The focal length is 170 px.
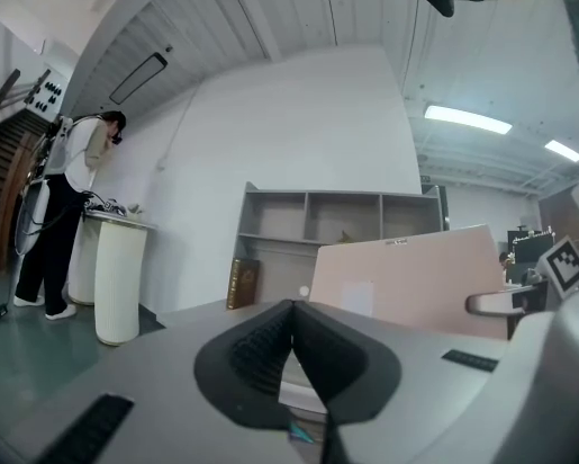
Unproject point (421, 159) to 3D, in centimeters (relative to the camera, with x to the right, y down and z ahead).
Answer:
(202.5, -107.8, 208.0)

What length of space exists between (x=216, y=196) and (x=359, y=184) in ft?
2.80

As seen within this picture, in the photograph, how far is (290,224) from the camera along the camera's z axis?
2.783ft

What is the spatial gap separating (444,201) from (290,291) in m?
3.90

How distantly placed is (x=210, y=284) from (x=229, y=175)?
27.07 inches

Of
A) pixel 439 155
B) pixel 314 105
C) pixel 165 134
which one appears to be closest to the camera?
pixel 314 105

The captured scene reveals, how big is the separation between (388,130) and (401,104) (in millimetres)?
268

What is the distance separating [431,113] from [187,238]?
2385 millimetres

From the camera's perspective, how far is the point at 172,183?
3.889 ft

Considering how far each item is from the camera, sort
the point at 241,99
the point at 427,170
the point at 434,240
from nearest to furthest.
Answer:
the point at 434,240, the point at 241,99, the point at 427,170

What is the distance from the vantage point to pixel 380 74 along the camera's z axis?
85.9 centimetres

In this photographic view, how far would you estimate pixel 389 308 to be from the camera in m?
0.24

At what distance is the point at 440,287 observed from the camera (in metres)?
0.20

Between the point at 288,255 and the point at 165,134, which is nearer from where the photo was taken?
the point at 288,255

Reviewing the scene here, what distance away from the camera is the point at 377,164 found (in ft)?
2.58

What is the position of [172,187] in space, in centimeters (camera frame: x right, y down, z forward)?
(-94.3, -34.6, 117.6)

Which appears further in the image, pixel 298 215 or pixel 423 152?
pixel 423 152

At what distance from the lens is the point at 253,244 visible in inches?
34.46

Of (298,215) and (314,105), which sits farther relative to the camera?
(314,105)

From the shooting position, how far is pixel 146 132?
1576 millimetres

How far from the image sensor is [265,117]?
1034 millimetres

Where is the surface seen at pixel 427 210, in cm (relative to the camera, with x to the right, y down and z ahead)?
(62.4, -8.9, 63.9)

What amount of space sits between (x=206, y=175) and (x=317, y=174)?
777 millimetres
